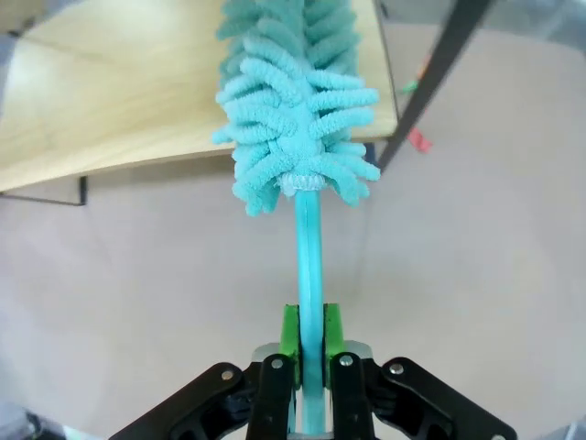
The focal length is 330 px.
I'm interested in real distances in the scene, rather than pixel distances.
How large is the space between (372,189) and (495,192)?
157 mm

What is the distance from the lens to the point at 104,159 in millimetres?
230

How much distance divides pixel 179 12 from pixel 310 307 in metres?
0.254

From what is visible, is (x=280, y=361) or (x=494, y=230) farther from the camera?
(x=494, y=230)

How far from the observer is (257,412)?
0.080m

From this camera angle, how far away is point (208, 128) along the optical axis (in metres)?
0.219

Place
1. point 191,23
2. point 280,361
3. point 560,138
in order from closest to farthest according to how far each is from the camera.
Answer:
point 280,361 → point 191,23 → point 560,138

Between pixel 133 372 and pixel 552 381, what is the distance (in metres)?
0.606

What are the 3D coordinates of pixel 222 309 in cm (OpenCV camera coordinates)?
(-8.4, 9.9, 38.6)

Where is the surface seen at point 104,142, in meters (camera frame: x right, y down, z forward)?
(-0.150, -0.068, 0.230)

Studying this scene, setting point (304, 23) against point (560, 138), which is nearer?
point (304, 23)

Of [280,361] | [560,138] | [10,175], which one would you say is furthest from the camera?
[560,138]

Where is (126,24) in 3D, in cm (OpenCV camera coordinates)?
(-14.8, -18.2, 23.0)

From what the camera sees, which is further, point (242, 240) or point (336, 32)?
point (242, 240)

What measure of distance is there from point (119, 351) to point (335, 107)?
1.474 feet

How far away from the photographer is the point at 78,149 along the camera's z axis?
23.4 centimetres

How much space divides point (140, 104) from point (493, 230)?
391 millimetres

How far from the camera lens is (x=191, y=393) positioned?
89 millimetres

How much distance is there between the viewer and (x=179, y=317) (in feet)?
1.290

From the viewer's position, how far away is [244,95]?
12.0cm

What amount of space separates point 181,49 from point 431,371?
428 millimetres

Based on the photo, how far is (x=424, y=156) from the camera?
1.168 feet

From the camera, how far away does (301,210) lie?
0.122 metres
